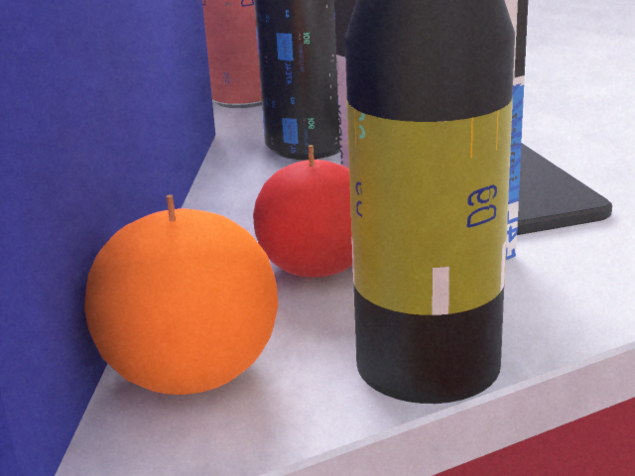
I want to know how far the spot at pixel (467, 278) is from the camera. ~33.9 centimetres.
Depth order question: does the spot at pixel (600, 430) come after the spot at pixel (370, 306) going away from the camera? Yes or no? Yes.
Find the depth of the spot at pixel (519, 46). ~42.2 centimetres.
Tell me how far into the scene the spot at pixel (446, 267) sits, measured from the camera. ~33.5 centimetres.
Could you work out the distance between the spot at pixel (600, 430) and the spot at pixel (467, 278)? ~126.1 centimetres.
What's the z-distance of the spot at pixel (363, 178) from the camera? ~33.4 centimetres.
